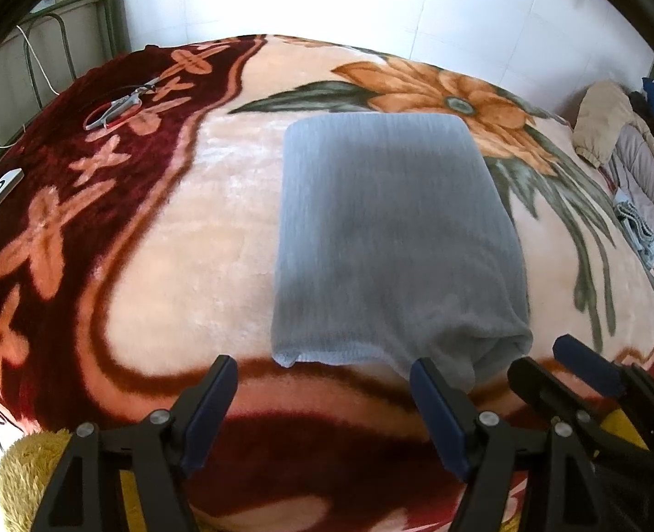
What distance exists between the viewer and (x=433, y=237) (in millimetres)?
173

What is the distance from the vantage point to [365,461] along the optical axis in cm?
13.1

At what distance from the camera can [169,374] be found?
0.135 metres

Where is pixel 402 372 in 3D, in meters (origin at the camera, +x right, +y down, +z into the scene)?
(0.038, 0.053, 0.130)

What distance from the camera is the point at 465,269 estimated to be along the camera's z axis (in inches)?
6.47

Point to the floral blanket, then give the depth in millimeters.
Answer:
(174, 257), 177 millimeters

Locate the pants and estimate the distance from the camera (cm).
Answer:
(394,243), 16.6 cm

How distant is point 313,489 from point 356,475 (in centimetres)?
2.6

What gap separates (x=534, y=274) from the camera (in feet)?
0.709

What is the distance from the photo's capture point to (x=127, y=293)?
0.157m

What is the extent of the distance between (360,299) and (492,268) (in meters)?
0.098

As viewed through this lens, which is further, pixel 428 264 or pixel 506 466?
pixel 428 264

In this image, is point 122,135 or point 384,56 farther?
point 384,56

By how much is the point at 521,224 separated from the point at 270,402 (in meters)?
0.284

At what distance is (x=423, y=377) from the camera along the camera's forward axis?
3.87 inches

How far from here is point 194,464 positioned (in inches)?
2.34

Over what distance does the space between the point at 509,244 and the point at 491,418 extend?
0.483 ft

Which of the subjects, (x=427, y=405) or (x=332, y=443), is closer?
(x=427, y=405)

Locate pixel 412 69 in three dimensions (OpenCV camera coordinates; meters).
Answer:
(0.194, -0.450, 0.505)
